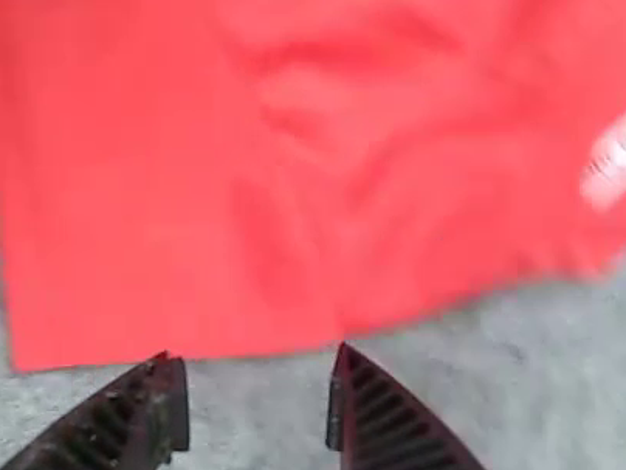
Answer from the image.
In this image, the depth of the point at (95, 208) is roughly 20.4 centimeters.
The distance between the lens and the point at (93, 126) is 19.9 centimeters.
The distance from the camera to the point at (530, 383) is 26.3 centimeters.
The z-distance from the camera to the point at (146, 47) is 19.9 centimeters.
